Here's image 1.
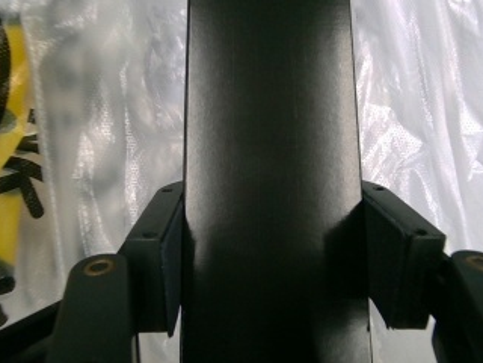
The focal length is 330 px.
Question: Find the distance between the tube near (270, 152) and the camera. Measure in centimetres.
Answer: ~9 centimeters

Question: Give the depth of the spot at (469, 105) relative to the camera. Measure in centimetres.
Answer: ~15 centimeters

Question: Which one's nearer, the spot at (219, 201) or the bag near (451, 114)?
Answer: the spot at (219, 201)

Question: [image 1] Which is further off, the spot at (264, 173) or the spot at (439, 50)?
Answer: the spot at (439, 50)

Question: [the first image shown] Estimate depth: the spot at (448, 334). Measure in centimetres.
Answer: ~6 centimeters

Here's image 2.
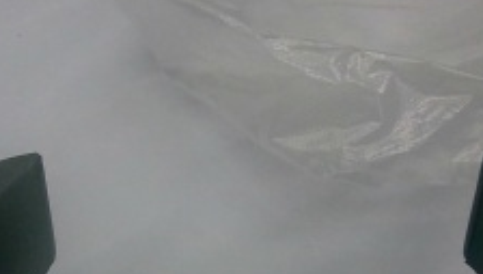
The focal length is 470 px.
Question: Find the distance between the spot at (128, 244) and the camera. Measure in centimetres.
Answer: ~15 centimeters

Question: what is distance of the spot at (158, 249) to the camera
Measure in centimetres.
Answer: ~15 centimeters

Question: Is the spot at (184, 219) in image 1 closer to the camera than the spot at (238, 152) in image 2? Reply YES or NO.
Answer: YES

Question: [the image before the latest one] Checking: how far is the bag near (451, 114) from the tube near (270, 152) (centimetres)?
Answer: ~11 centimeters

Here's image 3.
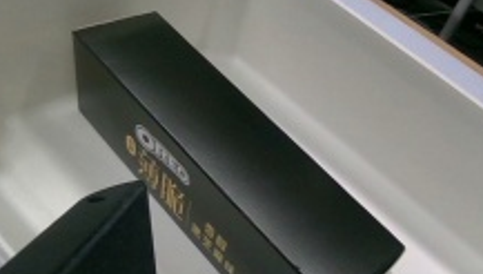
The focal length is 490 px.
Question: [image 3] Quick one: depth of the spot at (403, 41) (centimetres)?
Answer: ~45 centimeters

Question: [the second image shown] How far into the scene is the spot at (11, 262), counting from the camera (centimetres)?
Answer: ~8 centimeters

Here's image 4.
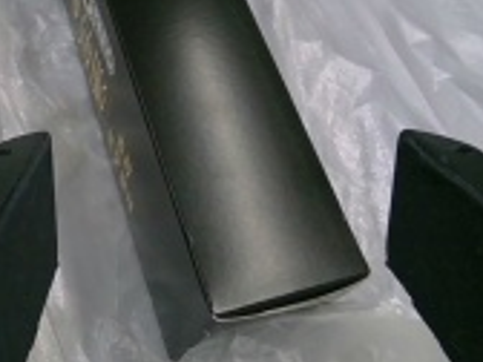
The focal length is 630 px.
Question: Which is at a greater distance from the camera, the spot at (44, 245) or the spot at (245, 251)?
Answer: the spot at (245, 251)

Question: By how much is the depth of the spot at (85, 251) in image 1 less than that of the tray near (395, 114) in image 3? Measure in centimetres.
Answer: 14 centimeters

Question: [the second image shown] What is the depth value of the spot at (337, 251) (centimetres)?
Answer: ~14 centimeters

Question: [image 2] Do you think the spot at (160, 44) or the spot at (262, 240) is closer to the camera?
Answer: the spot at (262, 240)

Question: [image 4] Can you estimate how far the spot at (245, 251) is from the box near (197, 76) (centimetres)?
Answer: ~6 centimeters

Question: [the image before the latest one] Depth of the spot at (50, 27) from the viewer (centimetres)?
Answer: ~26 centimeters

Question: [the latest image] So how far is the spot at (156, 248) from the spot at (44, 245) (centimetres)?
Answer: ~10 centimeters

